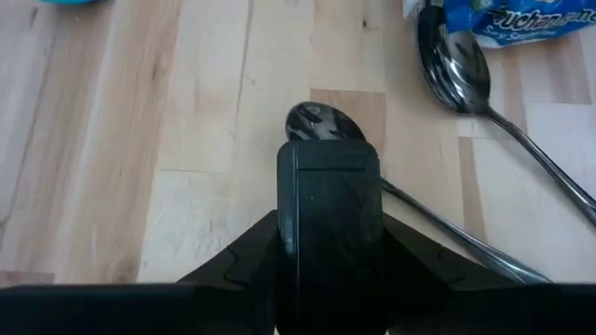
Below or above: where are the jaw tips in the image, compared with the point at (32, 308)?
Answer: above
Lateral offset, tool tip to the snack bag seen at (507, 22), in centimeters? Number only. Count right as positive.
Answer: 10.5
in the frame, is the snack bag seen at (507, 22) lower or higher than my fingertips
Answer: higher
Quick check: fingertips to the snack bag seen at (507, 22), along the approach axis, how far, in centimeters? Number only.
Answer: 8.7
